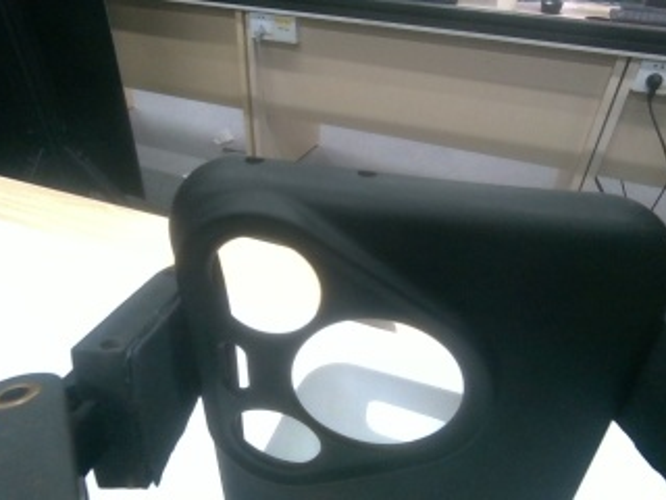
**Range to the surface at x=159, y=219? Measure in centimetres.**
~51.7 centimetres

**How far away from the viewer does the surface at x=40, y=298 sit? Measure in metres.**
~0.376 metres

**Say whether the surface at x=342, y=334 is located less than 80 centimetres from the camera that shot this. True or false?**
True

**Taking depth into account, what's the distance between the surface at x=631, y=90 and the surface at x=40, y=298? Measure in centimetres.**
~146.5 centimetres

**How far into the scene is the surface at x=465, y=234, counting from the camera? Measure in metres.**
~0.068 metres

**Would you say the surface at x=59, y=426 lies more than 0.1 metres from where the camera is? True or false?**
False

